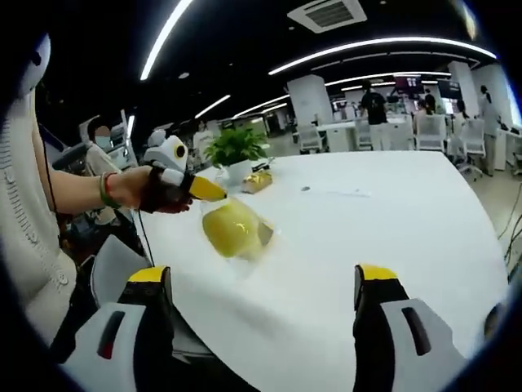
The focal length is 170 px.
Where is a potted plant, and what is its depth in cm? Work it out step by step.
Location: (232, 151)
Edge pixels: (222, 166), (255, 133)
Size in the image = sqrt((255 - 222)**2 + (166 - 133)**2) = 47 px
Physical size ~ 26.1 cm
Distance from the camera = focal length * physical size / size in the image = 170 * 26.1 / 47 = 94.4 cm
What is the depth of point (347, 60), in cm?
363.2
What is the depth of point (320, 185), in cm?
67.5
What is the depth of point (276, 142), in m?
5.768
